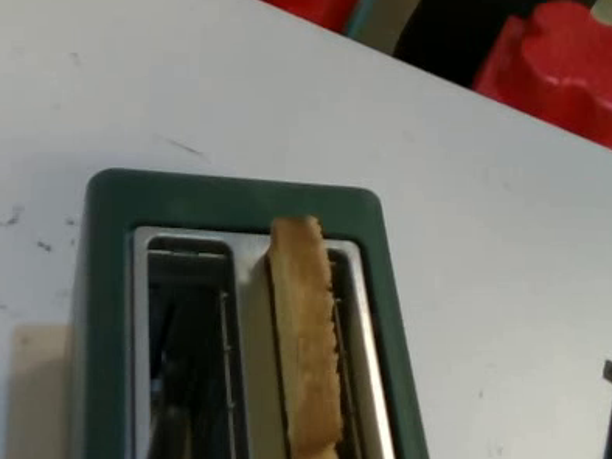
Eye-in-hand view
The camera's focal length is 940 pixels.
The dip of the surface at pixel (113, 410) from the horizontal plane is 11 deg.
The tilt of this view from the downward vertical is 40 deg.
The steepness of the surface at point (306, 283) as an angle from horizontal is 28 deg.
